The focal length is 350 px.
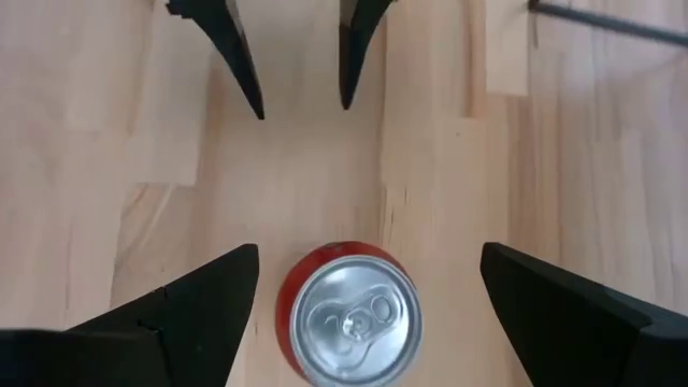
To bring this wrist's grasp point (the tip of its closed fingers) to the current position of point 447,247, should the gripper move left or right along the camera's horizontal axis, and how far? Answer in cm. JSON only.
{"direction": "right", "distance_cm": 7.3}

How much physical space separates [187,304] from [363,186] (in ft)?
0.70

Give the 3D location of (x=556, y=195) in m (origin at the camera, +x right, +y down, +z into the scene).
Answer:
(0.187, -0.001, 0.304)

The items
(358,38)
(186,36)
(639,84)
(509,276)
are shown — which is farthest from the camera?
(639,84)

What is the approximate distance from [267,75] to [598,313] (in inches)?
10.26

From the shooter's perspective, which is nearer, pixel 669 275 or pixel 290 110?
pixel 290 110

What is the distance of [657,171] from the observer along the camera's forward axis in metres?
0.33

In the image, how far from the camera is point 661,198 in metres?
0.32

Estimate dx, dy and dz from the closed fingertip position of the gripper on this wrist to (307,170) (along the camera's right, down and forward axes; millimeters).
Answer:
(-37, -38, 159)

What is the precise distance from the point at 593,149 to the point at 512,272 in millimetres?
301

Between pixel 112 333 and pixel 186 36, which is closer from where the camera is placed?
pixel 112 333

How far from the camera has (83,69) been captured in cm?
24.9

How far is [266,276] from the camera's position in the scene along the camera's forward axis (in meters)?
0.25

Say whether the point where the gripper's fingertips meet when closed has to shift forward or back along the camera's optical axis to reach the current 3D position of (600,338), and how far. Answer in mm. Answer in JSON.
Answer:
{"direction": "back", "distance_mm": 45}

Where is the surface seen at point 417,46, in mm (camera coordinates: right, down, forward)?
(64, -128, 300)

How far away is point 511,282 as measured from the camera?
0.299ft

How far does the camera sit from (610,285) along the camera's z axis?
0.989 feet

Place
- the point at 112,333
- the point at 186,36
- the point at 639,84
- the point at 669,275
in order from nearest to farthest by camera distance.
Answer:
1. the point at 112,333
2. the point at 186,36
3. the point at 669,275
4. the point at 639,84

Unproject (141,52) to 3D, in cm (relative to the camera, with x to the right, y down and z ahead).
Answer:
(-14.9, -10.7, 25.8)

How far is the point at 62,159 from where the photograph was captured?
0.783 ft

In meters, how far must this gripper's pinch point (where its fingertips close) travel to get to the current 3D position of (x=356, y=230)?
0.16

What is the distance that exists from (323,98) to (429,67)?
3.85 inches

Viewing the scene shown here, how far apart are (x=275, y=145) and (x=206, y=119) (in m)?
0.05

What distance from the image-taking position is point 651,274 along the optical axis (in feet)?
1.02

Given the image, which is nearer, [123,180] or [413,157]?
[123,180]

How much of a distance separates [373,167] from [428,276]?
96 millimetres

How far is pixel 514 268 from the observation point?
89mm
